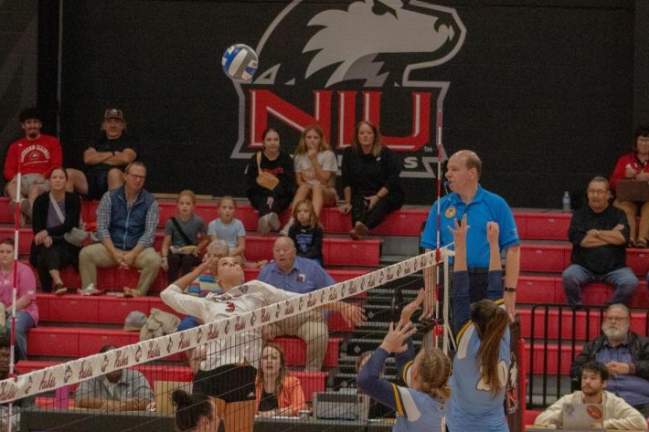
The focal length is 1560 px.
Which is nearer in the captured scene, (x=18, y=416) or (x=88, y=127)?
(x=18, y=416)

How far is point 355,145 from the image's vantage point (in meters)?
18.0

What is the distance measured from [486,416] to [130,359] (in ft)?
8.52

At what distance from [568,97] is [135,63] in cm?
556

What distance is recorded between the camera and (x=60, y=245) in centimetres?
1766

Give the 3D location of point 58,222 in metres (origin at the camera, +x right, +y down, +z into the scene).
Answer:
(-3.02, 0.07, 17.67)

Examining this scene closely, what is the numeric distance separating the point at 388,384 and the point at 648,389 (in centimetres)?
613

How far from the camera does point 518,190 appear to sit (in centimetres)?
1985

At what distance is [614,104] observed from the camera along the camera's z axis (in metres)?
19.6

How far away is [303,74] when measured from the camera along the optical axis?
66.0ft

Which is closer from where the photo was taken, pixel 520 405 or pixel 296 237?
pixel 520 405

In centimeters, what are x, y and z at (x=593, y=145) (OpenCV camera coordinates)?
(335, -87, 1971)

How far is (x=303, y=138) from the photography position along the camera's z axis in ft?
59.6

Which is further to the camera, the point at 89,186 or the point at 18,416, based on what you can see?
the point at 89,186

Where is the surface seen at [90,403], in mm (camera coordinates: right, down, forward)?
(-1909, 1532, 12694)

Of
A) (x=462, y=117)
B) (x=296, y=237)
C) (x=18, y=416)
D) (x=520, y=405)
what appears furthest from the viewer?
(x=462, y=117)

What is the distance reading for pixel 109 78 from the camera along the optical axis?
804 inches

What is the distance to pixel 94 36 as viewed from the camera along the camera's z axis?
20406 mm

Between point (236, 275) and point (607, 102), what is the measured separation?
34.0 ft

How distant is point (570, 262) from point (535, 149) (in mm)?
2895

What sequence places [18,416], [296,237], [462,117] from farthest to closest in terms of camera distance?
[462,117]
[296,237]
[18,416]

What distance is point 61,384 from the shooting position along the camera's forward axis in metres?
6.65

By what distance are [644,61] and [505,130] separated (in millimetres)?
1997
